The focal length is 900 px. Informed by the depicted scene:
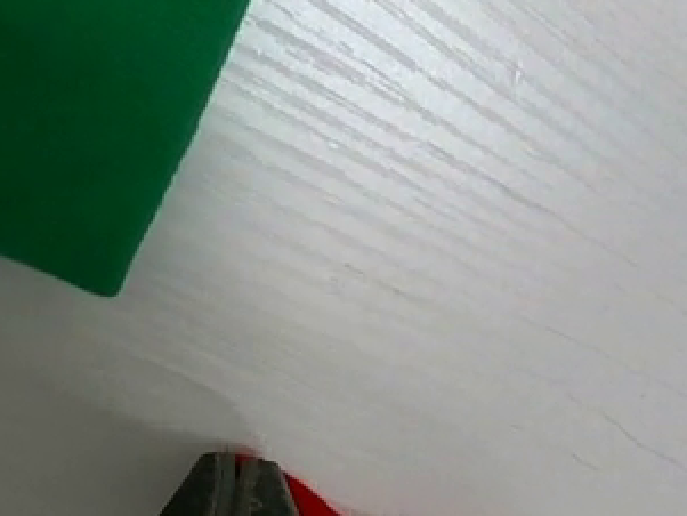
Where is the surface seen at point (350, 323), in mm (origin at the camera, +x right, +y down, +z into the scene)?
(1, 11, 148)

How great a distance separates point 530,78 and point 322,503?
0.255ft

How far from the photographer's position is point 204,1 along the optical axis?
112mm

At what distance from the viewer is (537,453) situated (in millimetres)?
161

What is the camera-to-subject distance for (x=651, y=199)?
0.518 feet

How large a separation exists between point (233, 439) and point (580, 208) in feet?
0.228

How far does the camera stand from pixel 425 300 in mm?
151

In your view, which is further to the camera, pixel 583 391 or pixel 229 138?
pixel 583 391

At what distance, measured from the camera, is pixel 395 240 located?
0.148m

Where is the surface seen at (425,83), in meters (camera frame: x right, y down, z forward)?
(0.012, -0.026, 0.145)

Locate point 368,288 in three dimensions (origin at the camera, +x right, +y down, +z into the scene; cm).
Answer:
(0.4, 0.5, 14.8)

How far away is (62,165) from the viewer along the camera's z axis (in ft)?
0.357

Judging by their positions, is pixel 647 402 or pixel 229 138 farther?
pixel 647 402

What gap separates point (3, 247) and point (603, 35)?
0.098 metres

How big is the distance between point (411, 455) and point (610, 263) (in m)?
0.047

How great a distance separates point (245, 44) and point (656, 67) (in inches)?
2.64

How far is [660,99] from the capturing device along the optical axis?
6.10 inches

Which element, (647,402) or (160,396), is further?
(647,402)

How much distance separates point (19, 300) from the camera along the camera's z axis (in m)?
0.134

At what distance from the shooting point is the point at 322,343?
14.8 centimetres

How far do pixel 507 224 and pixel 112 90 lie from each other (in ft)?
0.235
